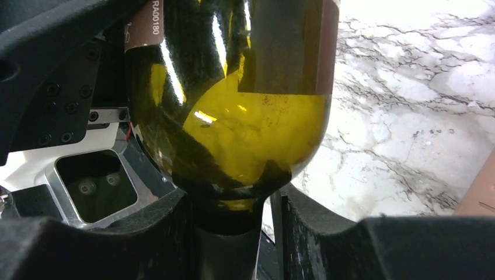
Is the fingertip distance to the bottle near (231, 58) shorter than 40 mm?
no
